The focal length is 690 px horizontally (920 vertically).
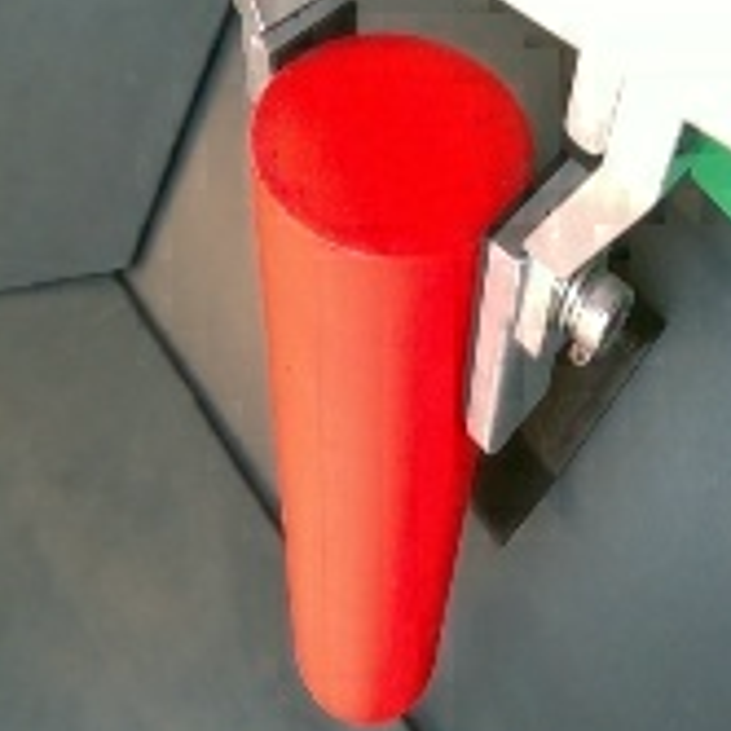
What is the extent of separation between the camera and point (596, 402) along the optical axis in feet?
1.096

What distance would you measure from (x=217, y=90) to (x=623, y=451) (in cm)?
29.8

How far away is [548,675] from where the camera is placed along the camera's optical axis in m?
0.362

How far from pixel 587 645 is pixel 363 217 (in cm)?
29.3

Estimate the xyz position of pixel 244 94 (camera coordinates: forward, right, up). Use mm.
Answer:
(440, -76, 126)

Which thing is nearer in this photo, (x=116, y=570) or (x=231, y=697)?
(x=231, y=697)

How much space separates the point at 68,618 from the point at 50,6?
280 millimetres

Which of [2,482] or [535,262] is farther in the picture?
[2,482]

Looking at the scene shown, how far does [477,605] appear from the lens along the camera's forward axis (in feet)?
1.251

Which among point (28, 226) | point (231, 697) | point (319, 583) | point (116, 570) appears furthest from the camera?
point (28, 226)

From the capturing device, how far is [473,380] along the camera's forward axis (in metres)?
0.126

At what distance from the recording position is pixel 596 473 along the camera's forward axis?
13.49 inches

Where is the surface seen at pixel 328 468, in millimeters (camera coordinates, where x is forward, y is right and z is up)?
(142, -8, -16)

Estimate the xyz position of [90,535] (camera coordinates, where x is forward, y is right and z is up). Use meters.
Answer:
(0.438, -0.177, -0.082)

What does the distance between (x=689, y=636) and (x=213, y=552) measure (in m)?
0.278

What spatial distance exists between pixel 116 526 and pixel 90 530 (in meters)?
0.017

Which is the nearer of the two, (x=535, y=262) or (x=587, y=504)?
(x=535, y=262)

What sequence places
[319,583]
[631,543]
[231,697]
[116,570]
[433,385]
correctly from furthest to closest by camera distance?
[116,570] > [231,697] > [631,543] > [319,583] > [433,385]

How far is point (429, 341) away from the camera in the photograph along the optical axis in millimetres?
120

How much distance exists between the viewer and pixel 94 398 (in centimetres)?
47.4

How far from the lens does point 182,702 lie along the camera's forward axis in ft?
1.321

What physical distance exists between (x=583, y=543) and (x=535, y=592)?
0.113 ft

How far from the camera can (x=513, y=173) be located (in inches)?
4.79
